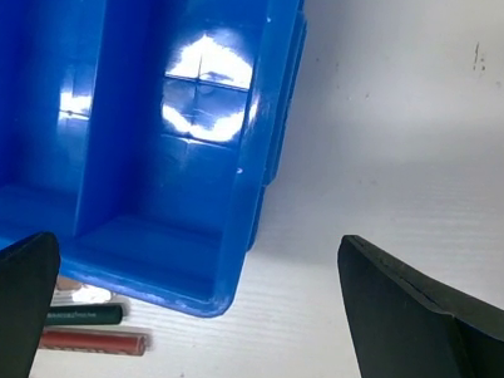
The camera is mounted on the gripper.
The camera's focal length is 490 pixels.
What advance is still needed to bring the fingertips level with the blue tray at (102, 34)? 12.4 cm
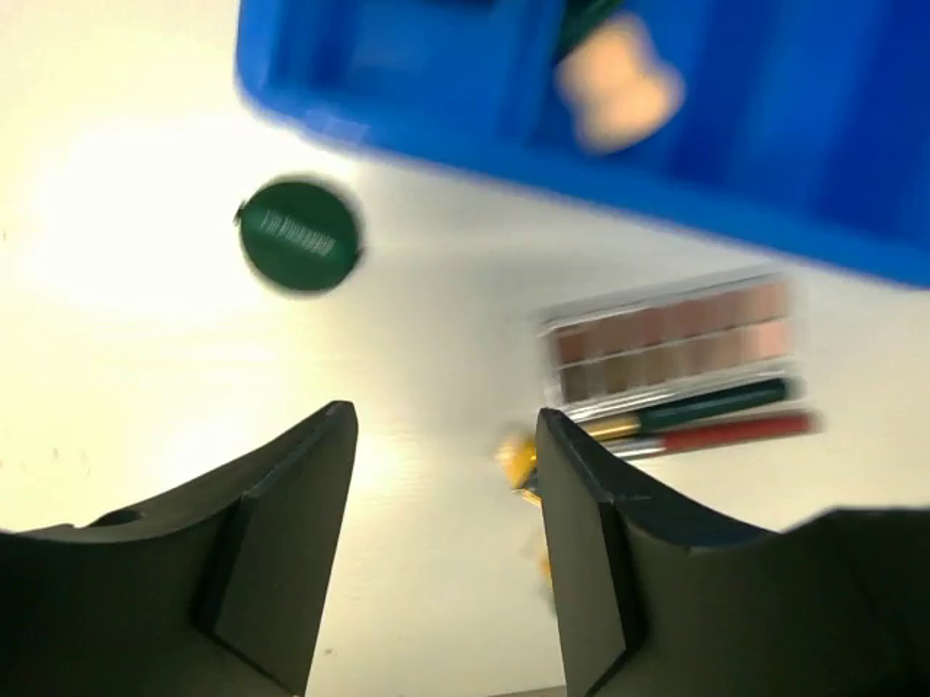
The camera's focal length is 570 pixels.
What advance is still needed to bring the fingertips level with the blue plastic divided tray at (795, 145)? 17.2 cm
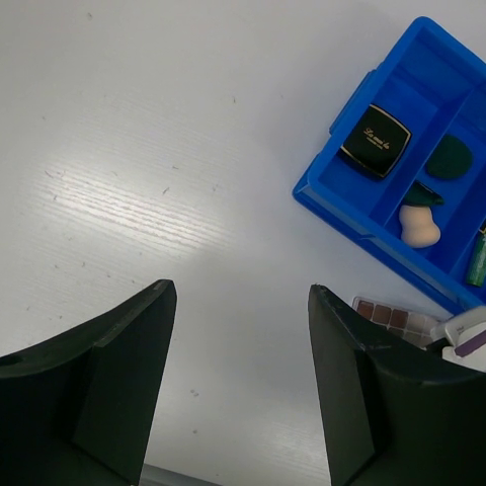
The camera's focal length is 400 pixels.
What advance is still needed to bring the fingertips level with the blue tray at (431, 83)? 31.7 cm
